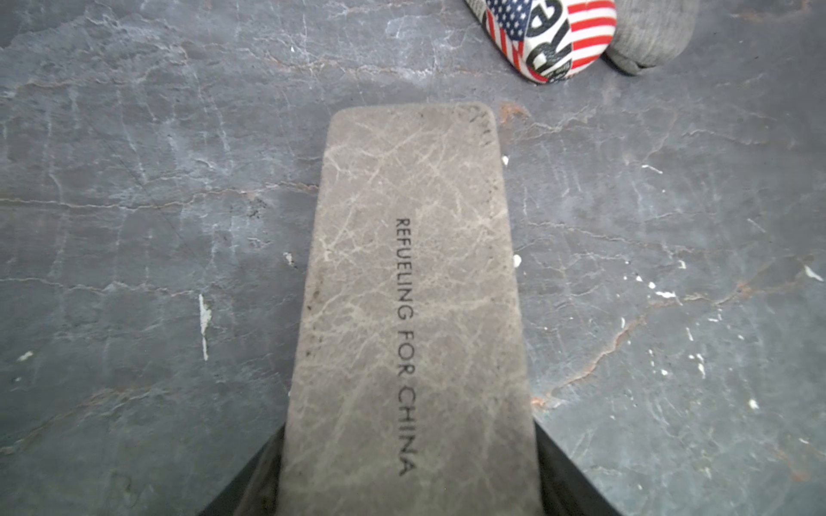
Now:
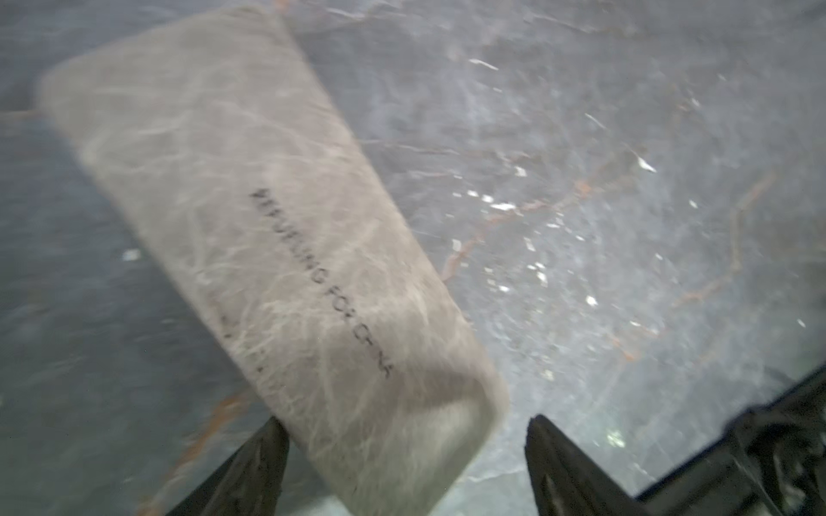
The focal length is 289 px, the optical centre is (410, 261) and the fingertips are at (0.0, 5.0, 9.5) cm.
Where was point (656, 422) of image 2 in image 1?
out of view
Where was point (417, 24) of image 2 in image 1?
[600, 135]
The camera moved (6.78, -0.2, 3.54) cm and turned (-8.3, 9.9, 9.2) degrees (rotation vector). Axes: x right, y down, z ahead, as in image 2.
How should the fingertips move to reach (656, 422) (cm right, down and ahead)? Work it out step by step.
Match in image 1: out of view, so can't triangulate
Depth by eye: about 18.5 cm
Right of the camera: about 15.9 cm
Down from the camera: about 9.7 cm
Offset = (right, down, depth) - fingertips = (15.9, 9.7, 18.5) - (0.0, 5.0, 9.5) = (15.9, 4.7, 9.0) cm
Would closing now pinch that exact spot? no
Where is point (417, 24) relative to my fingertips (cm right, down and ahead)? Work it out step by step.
Match in image 1: (600, 135)
Lens distortion: small
With the camera's turn undone = (600, 135) rotated by (8.3, -9.9, -9.2) degrees = (522, 70)
Parallax in x = 522 - 417 = 105 px
Pixels from centre = 522 - 410 = 112 px
Depth = (focal length * move right - pixels from centre * move ahead) / parallax = (289 * 6.78 - 112 * 3.54) / 105 = (1959.42 - 396.48) / 105 = 1562.94 / 105 = 14.9 cm
Right of the camera: about 0.4 cm
Down from the camera: about -11.5 cm
Offset = (right, down, depth) - fingertips = (0.4, -11.5, 14.9) - (0.0, 5.0, 9.5) = (0.4, -16.5, 5.4) cm
Would closing now pinch that exact spot? no
